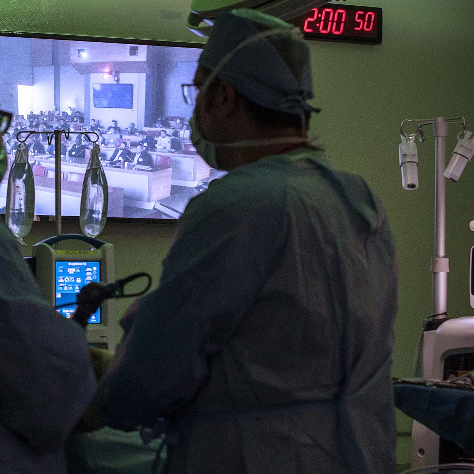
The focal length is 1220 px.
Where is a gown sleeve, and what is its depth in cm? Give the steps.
Position in the image: (195, 299)
Opposite edges: (118, 426), (270, 175)
Apparent size = sqrt((270 - 118)^2 + (426 - 175)^2) = 293 px
Actual size ≈ 55.9 cm
Depth = focal length * actual size / apparent size = 1220 * 55.9 / 293 = 232.8 cm
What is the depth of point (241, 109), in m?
2.470
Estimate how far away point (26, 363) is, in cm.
216.6
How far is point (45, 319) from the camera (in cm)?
219.7
